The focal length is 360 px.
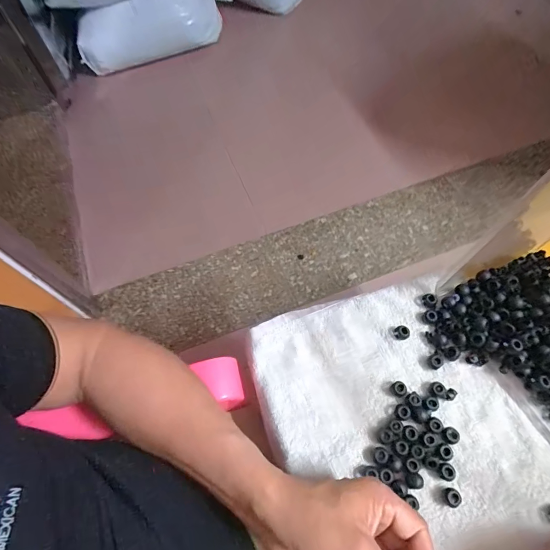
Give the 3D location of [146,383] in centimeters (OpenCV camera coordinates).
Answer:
(-11.4, 9.6, 32.2)

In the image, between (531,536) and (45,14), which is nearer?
(531,536)

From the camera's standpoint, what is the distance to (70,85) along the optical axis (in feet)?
4.212

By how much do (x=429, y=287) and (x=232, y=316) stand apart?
0.611 m

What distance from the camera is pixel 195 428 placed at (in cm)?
30.2

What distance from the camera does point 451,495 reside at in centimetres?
32.5

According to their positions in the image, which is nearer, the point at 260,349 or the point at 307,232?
the point at 260,349

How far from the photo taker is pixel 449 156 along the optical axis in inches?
45.15

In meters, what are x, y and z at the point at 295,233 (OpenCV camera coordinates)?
(0.061, -0.122, 1.061)

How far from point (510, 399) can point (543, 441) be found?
4.4 cm

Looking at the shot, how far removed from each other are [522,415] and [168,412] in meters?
0.343

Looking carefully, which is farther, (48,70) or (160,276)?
(48,70)

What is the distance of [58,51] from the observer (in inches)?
44.91

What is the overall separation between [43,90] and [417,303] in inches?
54.52

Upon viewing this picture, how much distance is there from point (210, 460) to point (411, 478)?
185mm

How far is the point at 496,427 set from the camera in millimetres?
358

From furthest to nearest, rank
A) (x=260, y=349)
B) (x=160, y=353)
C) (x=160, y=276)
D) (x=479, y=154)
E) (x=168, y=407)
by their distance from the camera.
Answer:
(x=479, y=154), (x=160, y=276), (x=260, y=349), (x=160, y=353), (x=168, y=407)

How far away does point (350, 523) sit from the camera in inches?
10.32

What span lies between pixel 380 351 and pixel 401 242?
0.729 m

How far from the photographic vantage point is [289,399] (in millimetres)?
373

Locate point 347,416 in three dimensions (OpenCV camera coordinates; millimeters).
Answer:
(74, 144, 367)

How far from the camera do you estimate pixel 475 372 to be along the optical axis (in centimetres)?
38.2

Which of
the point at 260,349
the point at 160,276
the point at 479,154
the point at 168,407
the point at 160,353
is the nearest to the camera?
the point at 168,407
